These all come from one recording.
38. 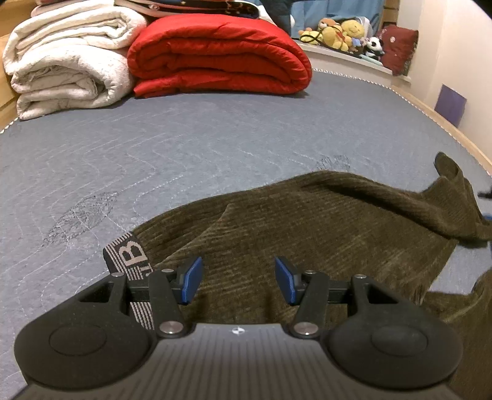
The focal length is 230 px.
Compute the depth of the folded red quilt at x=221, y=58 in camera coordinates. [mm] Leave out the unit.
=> 555
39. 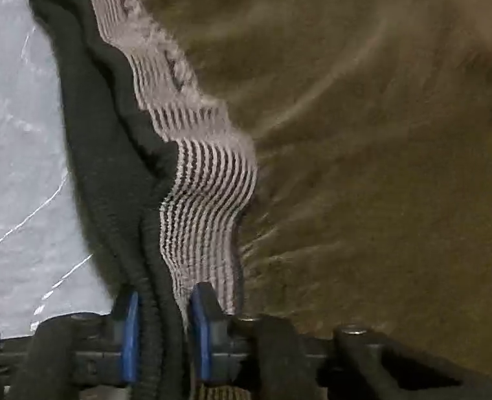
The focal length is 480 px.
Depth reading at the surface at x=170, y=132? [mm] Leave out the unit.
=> 172
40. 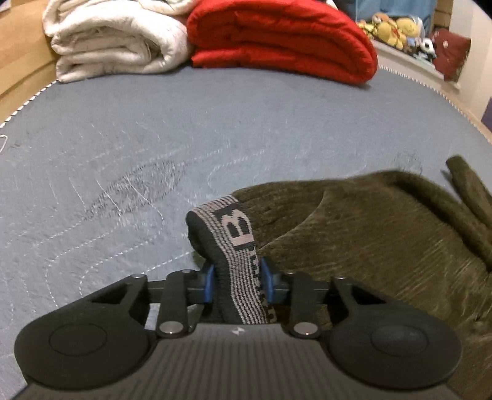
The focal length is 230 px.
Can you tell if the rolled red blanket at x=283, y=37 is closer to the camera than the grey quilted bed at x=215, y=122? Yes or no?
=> no
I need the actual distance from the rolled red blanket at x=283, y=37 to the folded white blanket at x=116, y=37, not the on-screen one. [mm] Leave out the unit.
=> 478
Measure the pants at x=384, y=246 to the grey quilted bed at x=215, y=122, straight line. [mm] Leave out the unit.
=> 301
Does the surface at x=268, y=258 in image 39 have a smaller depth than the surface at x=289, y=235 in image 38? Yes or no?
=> yes
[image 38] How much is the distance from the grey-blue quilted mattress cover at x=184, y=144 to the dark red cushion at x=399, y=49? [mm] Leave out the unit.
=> 1513
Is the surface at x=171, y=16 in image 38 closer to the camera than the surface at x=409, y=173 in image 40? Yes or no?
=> no
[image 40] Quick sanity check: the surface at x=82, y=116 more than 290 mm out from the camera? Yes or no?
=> yes
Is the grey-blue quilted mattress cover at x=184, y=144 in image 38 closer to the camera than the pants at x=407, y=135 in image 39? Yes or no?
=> no
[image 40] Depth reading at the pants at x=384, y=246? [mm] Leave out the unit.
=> 205
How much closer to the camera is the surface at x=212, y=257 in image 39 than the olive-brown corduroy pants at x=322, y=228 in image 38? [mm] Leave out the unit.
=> 118
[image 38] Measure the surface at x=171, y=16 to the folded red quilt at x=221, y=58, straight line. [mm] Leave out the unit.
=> 240
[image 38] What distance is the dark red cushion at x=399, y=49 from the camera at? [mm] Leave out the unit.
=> 934
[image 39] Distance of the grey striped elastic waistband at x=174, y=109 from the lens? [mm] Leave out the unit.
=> 183
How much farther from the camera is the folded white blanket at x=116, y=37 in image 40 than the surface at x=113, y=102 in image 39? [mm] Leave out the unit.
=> 267
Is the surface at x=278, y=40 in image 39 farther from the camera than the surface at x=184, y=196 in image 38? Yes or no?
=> no
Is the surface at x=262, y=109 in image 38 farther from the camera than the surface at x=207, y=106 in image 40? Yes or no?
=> yes
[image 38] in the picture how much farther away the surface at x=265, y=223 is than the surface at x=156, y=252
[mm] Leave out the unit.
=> 57
